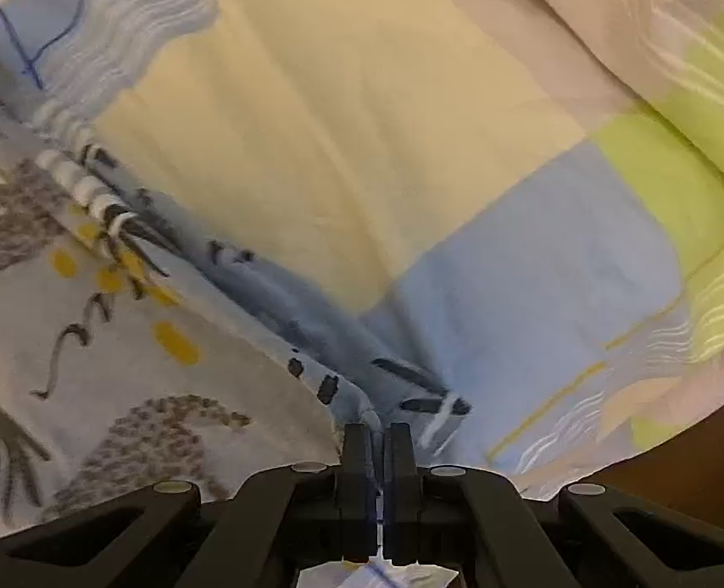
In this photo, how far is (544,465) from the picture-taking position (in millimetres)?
215

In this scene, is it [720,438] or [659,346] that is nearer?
[659,346]

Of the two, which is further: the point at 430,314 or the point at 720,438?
the point at 720,438

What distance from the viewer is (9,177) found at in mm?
231

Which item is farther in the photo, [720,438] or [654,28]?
[720,438]

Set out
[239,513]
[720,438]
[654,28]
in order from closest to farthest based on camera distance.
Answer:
[239,513], [654,28], [720,438]

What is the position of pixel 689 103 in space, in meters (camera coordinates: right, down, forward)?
(0.106, -0.063, 0.181)

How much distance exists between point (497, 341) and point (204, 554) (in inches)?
5.26

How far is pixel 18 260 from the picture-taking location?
0.218 m

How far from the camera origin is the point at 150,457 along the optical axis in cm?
18.4

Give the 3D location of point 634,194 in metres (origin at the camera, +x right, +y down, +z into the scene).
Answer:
(0.089, -0.033, 0.192)

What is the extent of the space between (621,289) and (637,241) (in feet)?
0.055

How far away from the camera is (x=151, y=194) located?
0.702ft

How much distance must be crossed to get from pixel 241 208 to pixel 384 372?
0.075 m

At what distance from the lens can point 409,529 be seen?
9.4cm

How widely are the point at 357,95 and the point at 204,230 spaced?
69 millimetres

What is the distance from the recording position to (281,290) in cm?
19.2

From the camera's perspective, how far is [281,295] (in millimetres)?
191

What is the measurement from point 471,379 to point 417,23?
0.127m

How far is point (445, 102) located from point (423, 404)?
9.9 cm

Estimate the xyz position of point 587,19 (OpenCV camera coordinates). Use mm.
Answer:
(75, -93, 191)

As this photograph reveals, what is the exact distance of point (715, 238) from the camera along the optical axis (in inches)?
7.69

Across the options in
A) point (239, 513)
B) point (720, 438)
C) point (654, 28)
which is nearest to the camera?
point (239, 513)
